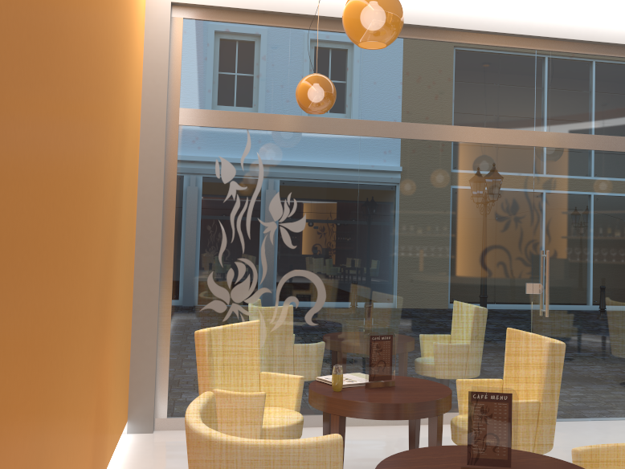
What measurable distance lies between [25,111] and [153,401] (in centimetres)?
402

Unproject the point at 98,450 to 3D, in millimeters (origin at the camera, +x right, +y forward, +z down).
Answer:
(-1211, 4150, 1221)

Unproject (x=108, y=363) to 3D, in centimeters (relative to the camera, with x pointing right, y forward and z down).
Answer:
(-124, 442, 78)

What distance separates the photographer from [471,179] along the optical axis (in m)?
6.32

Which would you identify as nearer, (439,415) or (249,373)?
(439,415)

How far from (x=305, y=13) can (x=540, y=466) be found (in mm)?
4366

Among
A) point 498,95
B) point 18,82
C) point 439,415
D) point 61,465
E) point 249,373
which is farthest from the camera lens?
point 498,95

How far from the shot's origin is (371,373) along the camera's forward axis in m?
4.35

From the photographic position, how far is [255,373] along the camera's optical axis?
15.8 feet

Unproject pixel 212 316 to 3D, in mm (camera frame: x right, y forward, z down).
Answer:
(-825, 5972, 673)

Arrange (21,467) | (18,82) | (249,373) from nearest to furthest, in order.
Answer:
(18,82), (21,467), (249,373)

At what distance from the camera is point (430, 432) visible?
4.09 metres

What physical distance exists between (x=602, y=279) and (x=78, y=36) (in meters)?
5.23

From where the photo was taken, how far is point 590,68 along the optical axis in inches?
256

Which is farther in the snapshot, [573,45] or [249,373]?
[573,45]

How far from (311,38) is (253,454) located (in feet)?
15.5

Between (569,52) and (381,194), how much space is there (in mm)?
2251

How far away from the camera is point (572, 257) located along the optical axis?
21.2ft

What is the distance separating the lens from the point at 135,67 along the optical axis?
5.26 m

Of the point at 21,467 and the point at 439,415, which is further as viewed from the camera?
the point at 439,415

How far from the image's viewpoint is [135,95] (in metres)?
5.34

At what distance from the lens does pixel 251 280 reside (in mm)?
6021

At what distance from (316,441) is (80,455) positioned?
201cm
